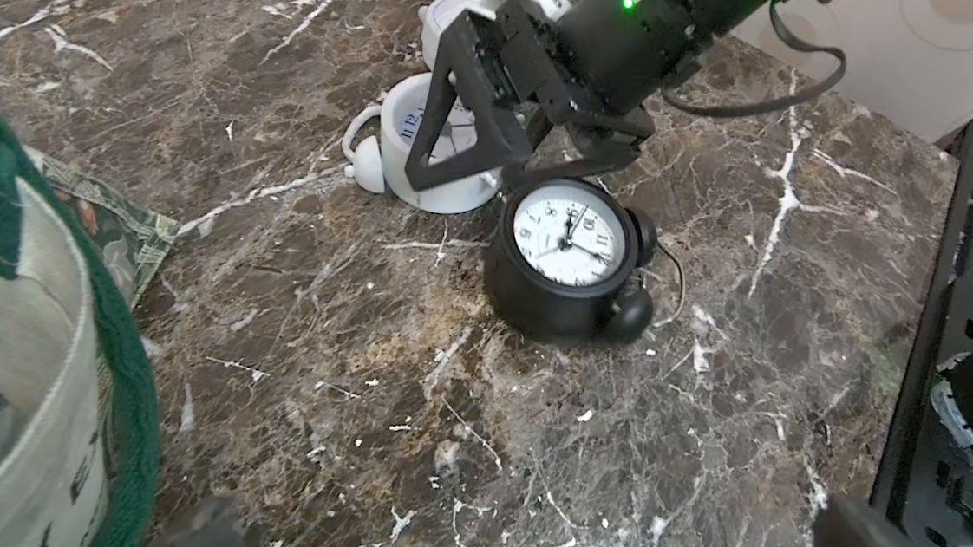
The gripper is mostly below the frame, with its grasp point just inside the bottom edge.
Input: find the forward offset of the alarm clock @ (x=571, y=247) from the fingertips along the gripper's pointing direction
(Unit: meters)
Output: 0.210
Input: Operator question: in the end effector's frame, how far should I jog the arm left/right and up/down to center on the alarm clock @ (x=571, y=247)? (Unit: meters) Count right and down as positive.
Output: (0.025, 0.077)
